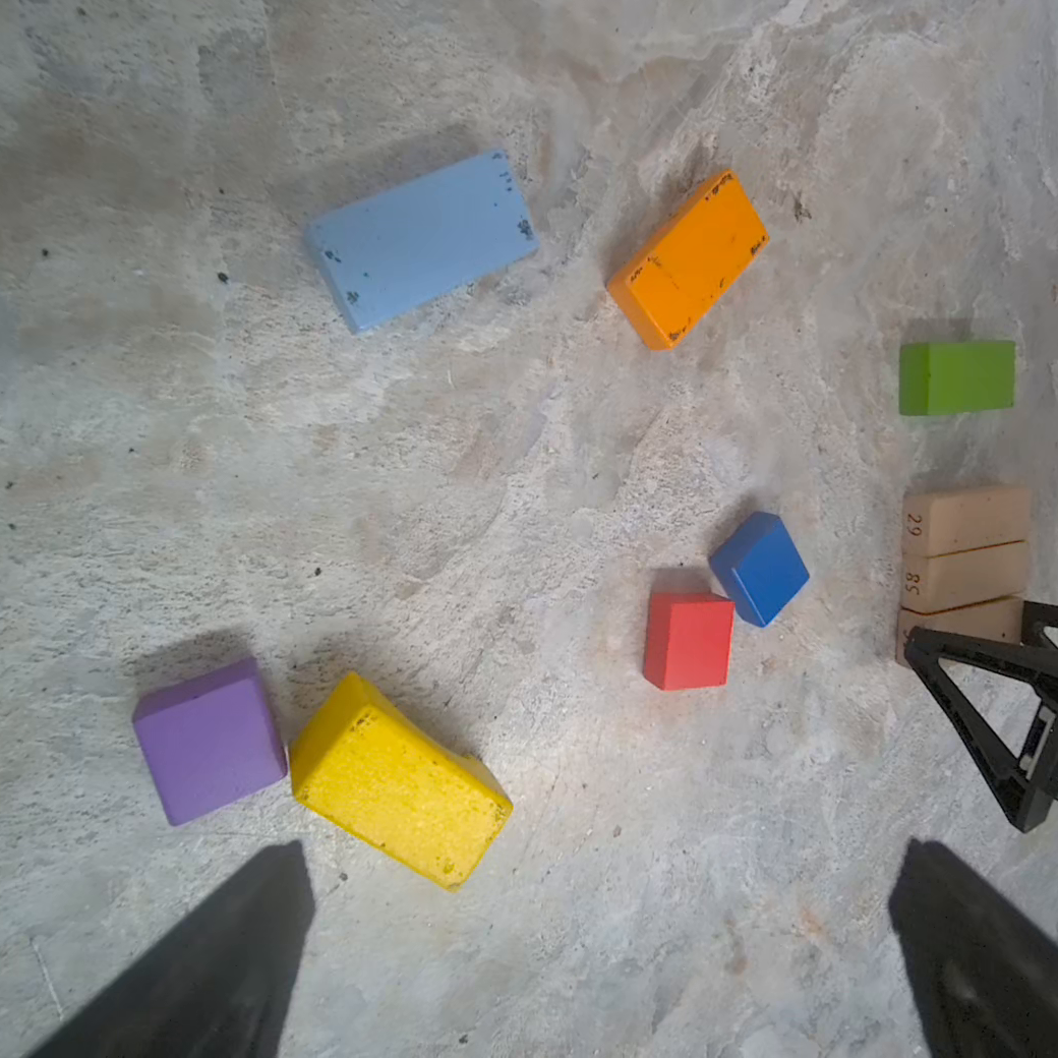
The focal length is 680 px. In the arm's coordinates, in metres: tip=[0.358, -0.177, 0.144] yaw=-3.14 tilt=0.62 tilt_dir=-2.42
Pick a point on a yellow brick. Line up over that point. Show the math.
Yellow brick: at (400, 781)
Where the gripper would land: (390, 632)
Gap right in the picture ≈ -0.004 m
Gap up in the picture ≈ -0.033 m
Picture right, in the arm's axes = (cos(yaw), sin(yaw)) = (cos(-3.14), sin(-3.14)) = (-1.000, -0.002)
Picture up, in the arm's axes = (-sin(yaw), cos(yaw)) = (0.002, -1.000)
Move = gap right × picture right + gap up × picture up = -0.004 × (-1.000, -0.002) + (-0.033) × (0.002, -1.000) = (0.004, 0.033) m
Target = tip + move = (0.358, -0.177) + (0.004, 0.033) = (0.362, -0.144) m
Distance to move = √(0.004² + 0.033²) = 0.033 m
Lined up to begin with (within 0.02 m)? 0.033 ≥ 0.02, so no
